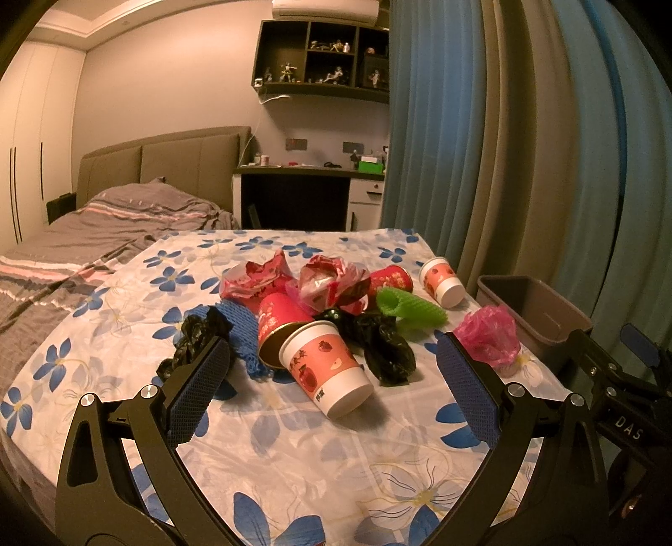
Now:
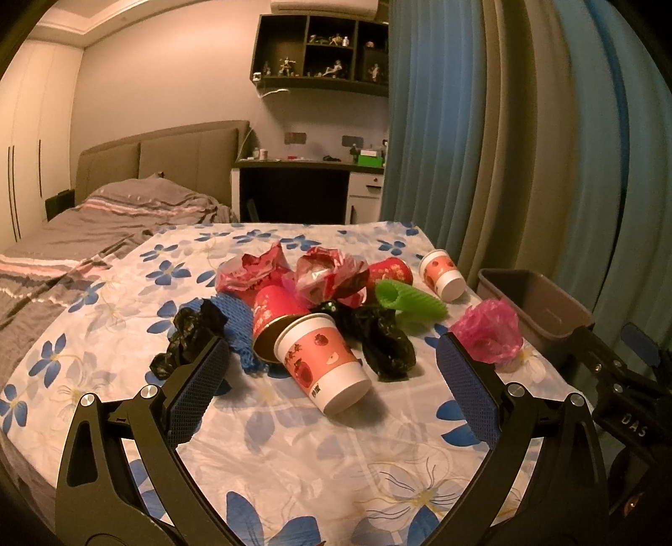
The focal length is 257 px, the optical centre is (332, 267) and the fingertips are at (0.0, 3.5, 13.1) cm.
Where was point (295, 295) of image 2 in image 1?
[299, 302]
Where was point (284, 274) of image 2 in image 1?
[287, 281]
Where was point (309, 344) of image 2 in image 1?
[314, 350]
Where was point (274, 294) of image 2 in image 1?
[278, 302]
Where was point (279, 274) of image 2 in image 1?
[283, 282]
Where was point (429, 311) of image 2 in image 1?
[429, 317]
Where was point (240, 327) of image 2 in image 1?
[245, 334]
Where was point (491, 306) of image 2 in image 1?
[489, 313]
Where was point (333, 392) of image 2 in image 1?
[337, 396]
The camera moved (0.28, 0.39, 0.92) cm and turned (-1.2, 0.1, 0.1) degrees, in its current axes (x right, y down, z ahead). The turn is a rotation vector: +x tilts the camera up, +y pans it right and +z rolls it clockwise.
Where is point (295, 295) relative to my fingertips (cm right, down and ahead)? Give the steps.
In image 1: (299, 302)
Lens distortion: small
Without the rotation = (299, 302) rotated by (1.2, -0.1, -0.1) degrees = (299, 297)
Parallax in x = 299 - 295 = 4 px, too small to triangulate
Depth by eye ~ 31.8 cm
Right of the camera = (x - centre x) * depth / focal length = (295 - 332) * 31.8 / 257 = -4.6 cm
Down from the camera = (y - centre y) * depth / focal length = (295 - 267) * 31.8 / 257 = 3.5 cm
From the fingertips = (right, down, depth) - fingertips = (-4.6, 3.5, 31.8) - (0.0, 3.5, 13.1) = (-4.6, 0.0, 18.7) cm
Between the fingers? no
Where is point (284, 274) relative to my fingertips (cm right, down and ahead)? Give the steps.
In image 1: (287, 281)
Lens distortion: small
Without the rotation = (287, 281) rotated by (1.2, -0.1, -0.1) degrees = (287, 276)
Parallax in x = 287 - 284 = 3 px, too small to triangulate
Depth by eye ~ 38.2 cm
Right of the camera ~ -7.2 cm
Down from the camera ~ 0.9 cm
From the fingertips = (right, down, depth) - fingertips = (-7.2, 0.9, 38.2) - (0.0, 3.5, 13.1) = (-7.2, -2.6, 25.1) cm
Between the fingers? no
